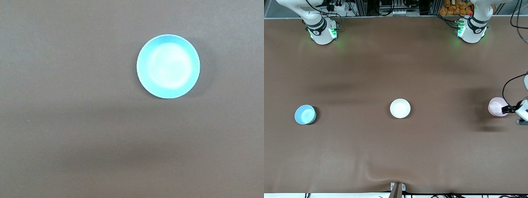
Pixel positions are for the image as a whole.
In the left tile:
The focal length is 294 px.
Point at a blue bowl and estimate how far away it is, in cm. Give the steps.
Pixel: (168, 66)
Endpoints: (136, 66), (200, 66)
Size in the image = 200 - 136 = 64 px
Physical size ≈ 12.4 cm
Distance = focal length × physical size / size in the image = 294 × 12.4 / 64 = 57.0 cm
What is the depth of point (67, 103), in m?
0.62
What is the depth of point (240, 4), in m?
0.56
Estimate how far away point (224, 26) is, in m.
0.57
